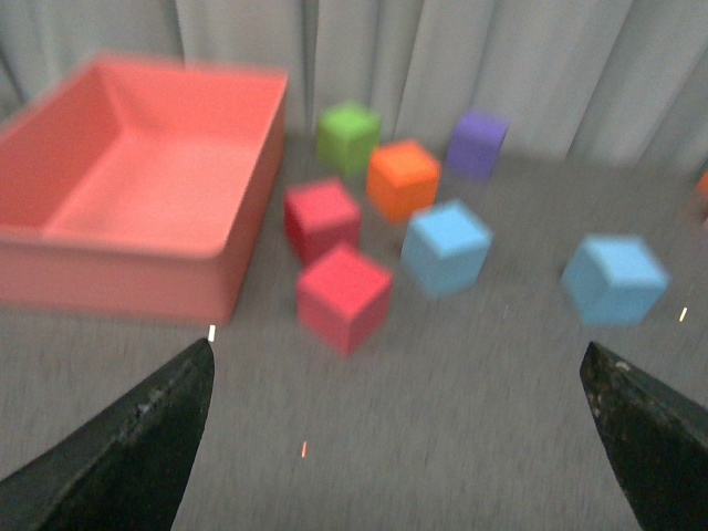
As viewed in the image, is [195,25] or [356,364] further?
[195,25]

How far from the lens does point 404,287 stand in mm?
420

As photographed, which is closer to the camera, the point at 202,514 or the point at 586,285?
the point at 202,514

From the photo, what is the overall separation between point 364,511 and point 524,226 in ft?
1.125

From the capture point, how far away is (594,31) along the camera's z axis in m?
0.546

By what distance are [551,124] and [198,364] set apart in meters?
0.673

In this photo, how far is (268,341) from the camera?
1.200 feet

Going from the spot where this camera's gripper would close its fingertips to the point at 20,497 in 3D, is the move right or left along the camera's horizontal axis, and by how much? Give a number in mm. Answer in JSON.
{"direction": "left", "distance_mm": 54}

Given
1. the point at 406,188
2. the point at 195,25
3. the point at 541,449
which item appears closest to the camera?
the point at 541,449

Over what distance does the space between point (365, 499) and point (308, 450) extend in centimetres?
5.1

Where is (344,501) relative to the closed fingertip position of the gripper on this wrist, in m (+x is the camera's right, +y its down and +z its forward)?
(-0.016, 0.136, 0.193)

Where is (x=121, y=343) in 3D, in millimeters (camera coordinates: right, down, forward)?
(-186, 57, 352)

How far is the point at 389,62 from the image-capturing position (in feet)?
1.989

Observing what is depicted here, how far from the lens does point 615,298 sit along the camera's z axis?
1.307 feet

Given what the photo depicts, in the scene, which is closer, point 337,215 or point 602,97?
point 337,215

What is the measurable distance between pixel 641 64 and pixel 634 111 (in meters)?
0.064

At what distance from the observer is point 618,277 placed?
394mm

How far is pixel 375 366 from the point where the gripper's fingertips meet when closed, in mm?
264

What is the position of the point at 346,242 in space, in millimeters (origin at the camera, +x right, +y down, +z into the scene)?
(-6, -29, 435)

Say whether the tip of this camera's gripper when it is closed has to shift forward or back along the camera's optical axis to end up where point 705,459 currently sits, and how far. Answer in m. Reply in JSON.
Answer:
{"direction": "back", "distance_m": 0.033}

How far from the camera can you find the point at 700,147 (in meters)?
0.609

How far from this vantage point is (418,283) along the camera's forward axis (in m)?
0.423

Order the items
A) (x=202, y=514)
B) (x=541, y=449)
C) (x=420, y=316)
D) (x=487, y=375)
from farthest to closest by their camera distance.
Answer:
(x=420, y=316)
(x=487, y=375)
(x=541, y=449)
(x=202, y=514)

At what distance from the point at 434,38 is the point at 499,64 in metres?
0.099

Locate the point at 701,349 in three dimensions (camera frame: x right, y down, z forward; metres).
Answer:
(0.318, 0.070, 0.399)

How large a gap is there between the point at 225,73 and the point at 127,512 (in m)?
0.524

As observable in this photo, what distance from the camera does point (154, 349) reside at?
1.152 ft
